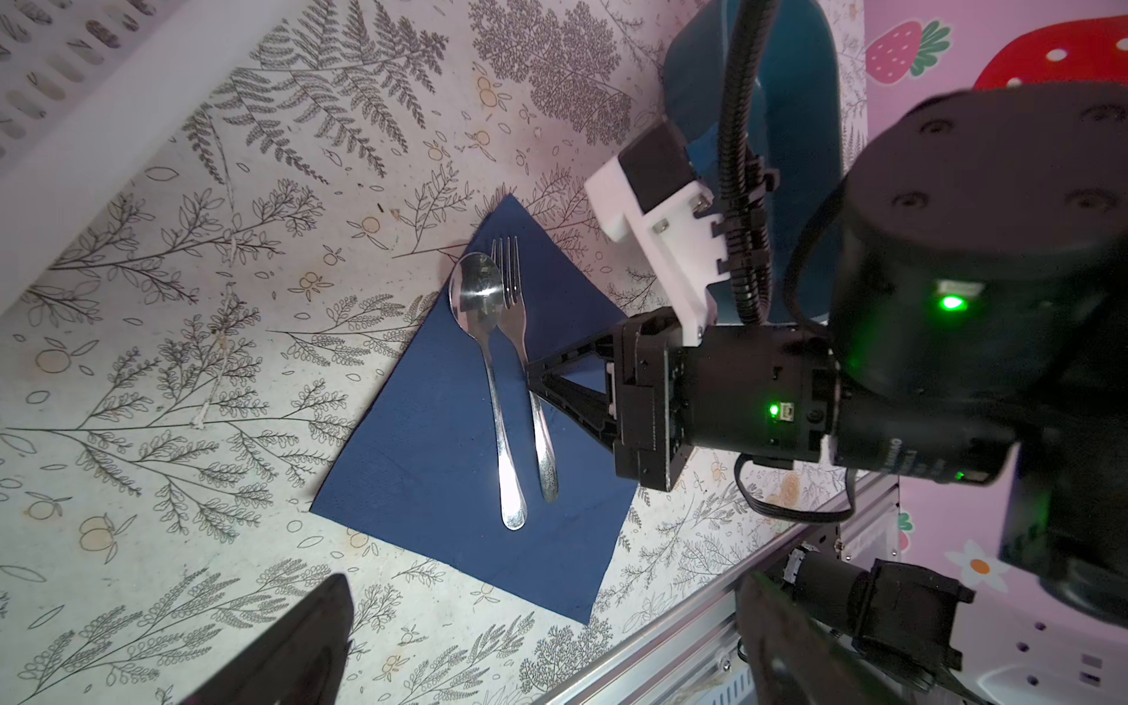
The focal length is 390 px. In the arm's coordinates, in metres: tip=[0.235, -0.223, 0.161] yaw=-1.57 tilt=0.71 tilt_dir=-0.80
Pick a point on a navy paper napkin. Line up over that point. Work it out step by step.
Navy paper napkin: at (409, 488)
Where the gripper would land: (403, 469)
Error right in the image ≈ 0.003 m
Error up in the image ≈ -0.011 m
Image right, in the arm's axes = (cos(yaw), sin(yaw)) = (cos(-1.57), sin(-1.57)) = (0.001, -1.000)
Image up, in the arm's axes = (-sin(yaw), cos(yaw)) = (1.000, 0.001)
Move = error right · image right + error up · image up = 0.003 · (0.001, -1.000) + (-0.011) · (1.000, 0.001) = (-0.011, -0.003) m
Target = tip + move = (0.235, -0.223) + (-0.011, -0.003) = (0.224, -0.226) m
Distance to move = √((-0.011)² + (-0.003)²) = 0.011 m
Lined up already (within 0.02 m)? 0.011 < 0.02, so yes
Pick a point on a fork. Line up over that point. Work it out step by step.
Fork: at (503, 248)
Where the gripper would land: (403, 469)
Error right in the image ≈ 0.059 m
Error up in the image ≈ 0.123 m
Image right, in the arm's axes = (cos(yaw), sin(yaw)) = (cos(-1.57), sin(-1.57)) = (0.001, -1.000)
Image up, in the arm's axes = (-sin(yaw), cos(yaw)) = (1.000, 0.001)
Move = error right · image right + error up · image up = 0.059 · (0.001, -1.000) + 0.123 · (1.000, 0.001) = (0.123, -0.059) m
Target = tip + move = (0.235, -0.223) + (0.123, -0.059) = (0.358, -0.282) m
Distance to move = √(0.123² + (-0.059)²) = 0.136 m
Lined up already (within 0.02 m)? 0.136 ≥ 0.02, so no
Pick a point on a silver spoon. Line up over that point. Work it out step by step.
Silver spoon: at (476, 277)
Where the gripper would land: (403, 469)
Error right in the image ≈ 0.038 m
Error up in the image ≈ 0.102 m
Image right, in the arm's axes = (cos(yaw), sin(yaw)) = (cos(-1.57), sin(-1.57)) = (0.001, -1.000)
Image up, in the arm's axes = (-sin(yaw), cos(yaw)) = (1.000, 0.001)
Move = error right · image right + error up · image up = 0.038 · (0.001, -1.000) + 0.102 · (1.000, 0.001) = (0.102, -0.038) m
Target = tip + move = (0.235, -0.223) + (0.102, -0.038) = (0.337, -0.261) m
Distance to move = √(0.102² + (-0.038)²) = 0.109 m
Lined up already (within 0.02 m)? 0.109 ≥ 0.02, so no
